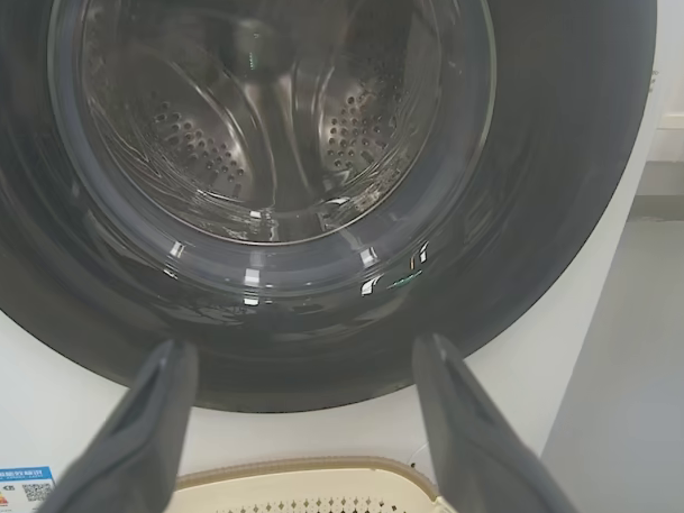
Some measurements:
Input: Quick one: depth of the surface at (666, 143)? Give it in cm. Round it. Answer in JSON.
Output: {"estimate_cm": 146}
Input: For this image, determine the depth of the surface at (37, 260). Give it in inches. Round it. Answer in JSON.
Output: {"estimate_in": 15}
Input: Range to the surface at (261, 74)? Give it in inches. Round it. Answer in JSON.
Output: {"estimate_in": 16}
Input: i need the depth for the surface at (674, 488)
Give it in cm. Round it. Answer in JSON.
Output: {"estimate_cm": 67}
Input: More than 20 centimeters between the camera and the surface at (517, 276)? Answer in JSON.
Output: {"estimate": true}
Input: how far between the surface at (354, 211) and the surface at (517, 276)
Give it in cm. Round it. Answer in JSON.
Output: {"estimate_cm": 14}
